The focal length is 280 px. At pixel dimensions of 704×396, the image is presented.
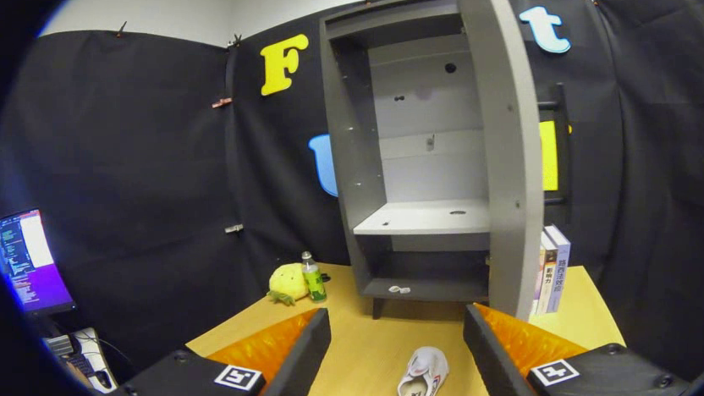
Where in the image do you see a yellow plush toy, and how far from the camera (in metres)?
[288, 283], 0.858 metres

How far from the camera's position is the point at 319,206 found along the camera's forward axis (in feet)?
3.716

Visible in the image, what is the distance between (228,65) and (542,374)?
1.545m

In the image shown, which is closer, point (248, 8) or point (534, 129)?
point (534, 129)

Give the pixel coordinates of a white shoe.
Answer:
[422, 383]

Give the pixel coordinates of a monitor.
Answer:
(29, 261)

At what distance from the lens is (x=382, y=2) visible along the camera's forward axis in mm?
468

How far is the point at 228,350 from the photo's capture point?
0.303 ft

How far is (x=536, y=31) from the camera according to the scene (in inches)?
27.11

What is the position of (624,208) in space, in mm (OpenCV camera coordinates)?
(1029, 53, 678)

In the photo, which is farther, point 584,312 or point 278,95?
point 278,95

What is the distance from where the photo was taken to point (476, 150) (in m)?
0.729

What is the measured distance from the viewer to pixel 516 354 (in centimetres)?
7.9

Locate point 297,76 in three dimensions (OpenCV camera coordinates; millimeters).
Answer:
(-244, -568, 1034)

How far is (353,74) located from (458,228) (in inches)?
20.88

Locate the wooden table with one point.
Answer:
[357,378]

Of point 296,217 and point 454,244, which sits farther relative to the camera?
point 296,217

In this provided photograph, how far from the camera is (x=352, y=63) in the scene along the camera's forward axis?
68.2cm

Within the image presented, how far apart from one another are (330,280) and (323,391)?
55.2 cm

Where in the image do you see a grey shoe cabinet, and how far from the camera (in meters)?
(365, 158), 0.742 meters

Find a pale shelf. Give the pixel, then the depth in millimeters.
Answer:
(429, 217), 646 millimeters

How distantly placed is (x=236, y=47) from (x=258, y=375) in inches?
59.85

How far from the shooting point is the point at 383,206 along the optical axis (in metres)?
0.829
